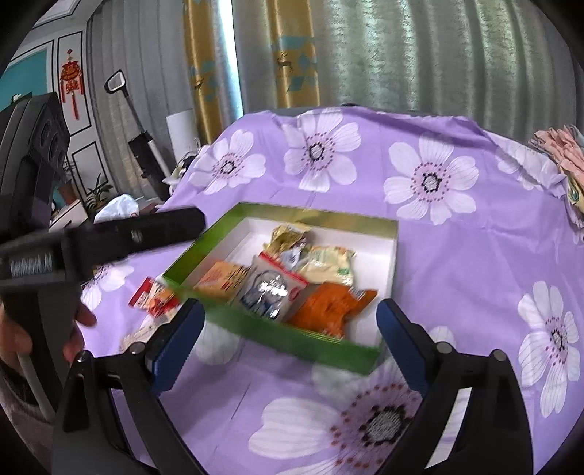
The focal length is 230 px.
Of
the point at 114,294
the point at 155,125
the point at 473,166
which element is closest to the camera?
the point at 114,294

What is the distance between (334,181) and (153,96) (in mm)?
1409

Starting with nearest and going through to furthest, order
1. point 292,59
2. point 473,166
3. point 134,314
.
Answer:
point 134,314 < point 473,166 < point 292,59

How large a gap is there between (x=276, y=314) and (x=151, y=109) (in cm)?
163.5

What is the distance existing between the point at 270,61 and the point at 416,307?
1.11m

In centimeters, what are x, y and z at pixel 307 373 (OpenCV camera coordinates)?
(1.6, 14.1, 20.5)

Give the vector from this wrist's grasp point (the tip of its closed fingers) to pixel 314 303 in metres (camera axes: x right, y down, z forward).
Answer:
(0.021, 0.030, 0.095)

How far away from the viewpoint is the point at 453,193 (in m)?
0.40

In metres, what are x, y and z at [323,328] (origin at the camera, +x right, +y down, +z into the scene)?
(0.031, 0.090, 0.212)

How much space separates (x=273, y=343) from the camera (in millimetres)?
220

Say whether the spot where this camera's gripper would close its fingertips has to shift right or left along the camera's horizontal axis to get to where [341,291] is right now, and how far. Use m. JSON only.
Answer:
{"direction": "right", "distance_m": 0.050}

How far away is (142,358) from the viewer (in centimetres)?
6.0

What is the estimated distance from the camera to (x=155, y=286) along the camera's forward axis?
30.4cm

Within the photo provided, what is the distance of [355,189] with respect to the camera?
52.6 cm

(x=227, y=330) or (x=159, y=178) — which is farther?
(x=159, y=178)

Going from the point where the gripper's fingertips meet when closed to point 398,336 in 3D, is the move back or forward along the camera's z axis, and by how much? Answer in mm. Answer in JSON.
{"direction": "back", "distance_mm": 46}

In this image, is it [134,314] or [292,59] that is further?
[292,59]

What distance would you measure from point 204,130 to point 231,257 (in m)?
1.05

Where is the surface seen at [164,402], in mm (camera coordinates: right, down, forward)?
(-145, 184, 171)

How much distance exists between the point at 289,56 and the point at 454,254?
0.95 metres

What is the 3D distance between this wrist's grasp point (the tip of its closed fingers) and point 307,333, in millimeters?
63

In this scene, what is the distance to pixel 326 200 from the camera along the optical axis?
500 millimetres

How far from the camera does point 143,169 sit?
1.12 m

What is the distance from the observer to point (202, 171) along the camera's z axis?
62.0 cm

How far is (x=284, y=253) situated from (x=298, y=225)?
6.0 cm

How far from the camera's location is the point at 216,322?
10.17 inches

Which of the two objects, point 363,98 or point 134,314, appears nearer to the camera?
point 134,314
